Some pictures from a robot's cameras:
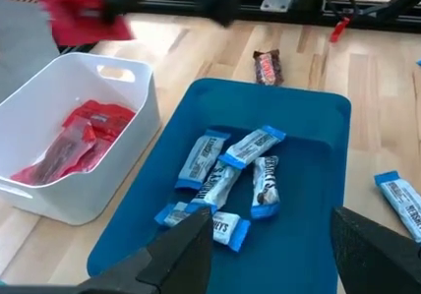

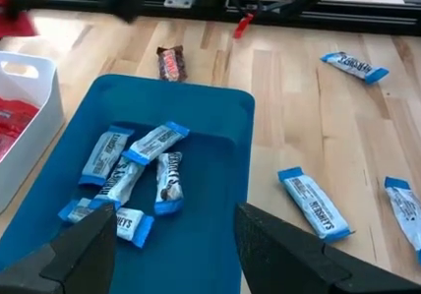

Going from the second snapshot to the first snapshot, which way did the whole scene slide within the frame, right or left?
right
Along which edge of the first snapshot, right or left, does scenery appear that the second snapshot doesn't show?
left
